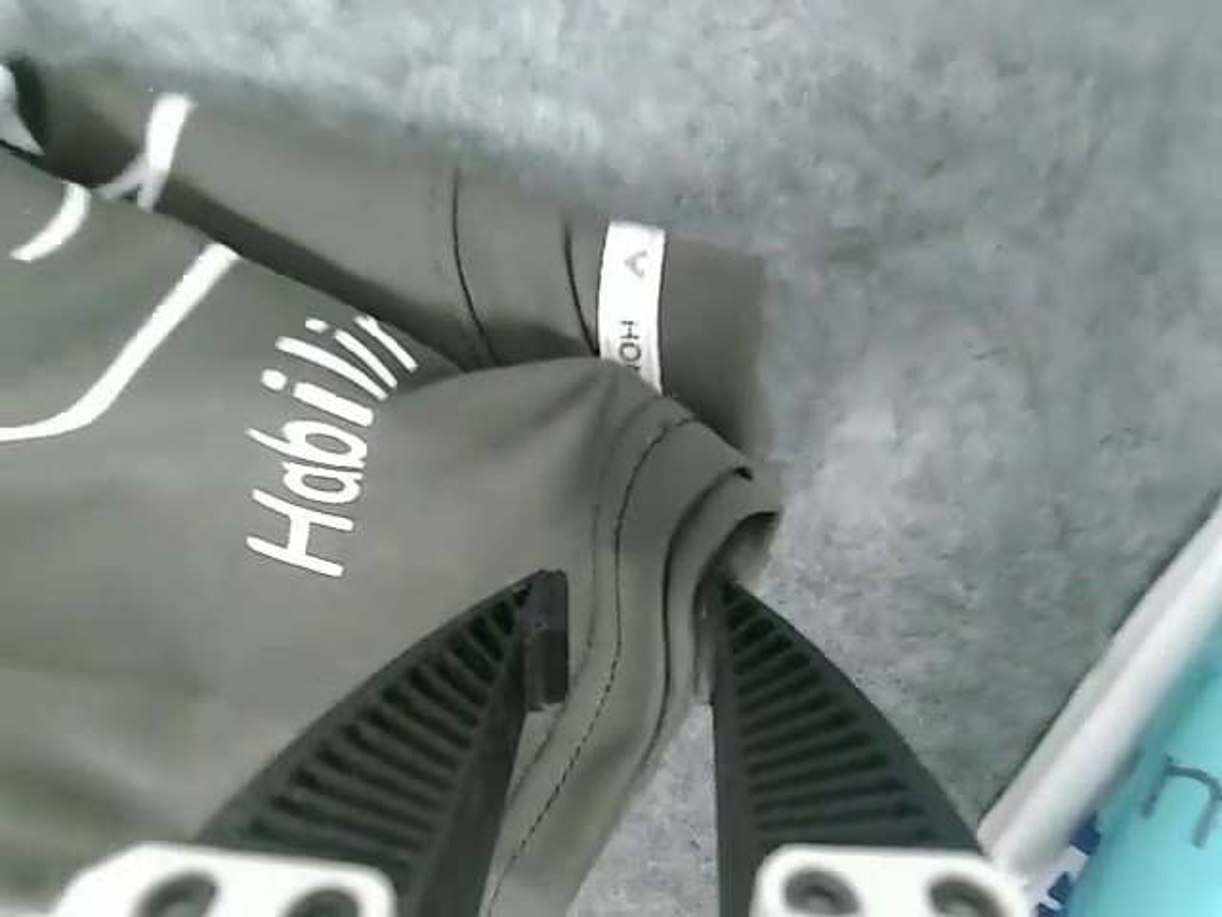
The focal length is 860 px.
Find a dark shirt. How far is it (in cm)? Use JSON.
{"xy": [289, 480], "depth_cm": 14.9}
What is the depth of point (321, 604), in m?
0.161
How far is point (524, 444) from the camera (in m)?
0.148
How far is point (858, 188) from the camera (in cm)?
16.2
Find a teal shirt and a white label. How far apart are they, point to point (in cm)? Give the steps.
Teal shirt: pixel (1165, 767), depth ≈ 15.5 cm
White label: pixel (631, 295), depth ≈ 15.0 cm
Difference across the image ≈ 12.8 cm
Depth difference = 15.5 − 15.0 = 0.5 cm
Straight-line distance = √(difference across the image² + depth difference²) = √(12.8² + 0.5²) = 12.8 cm
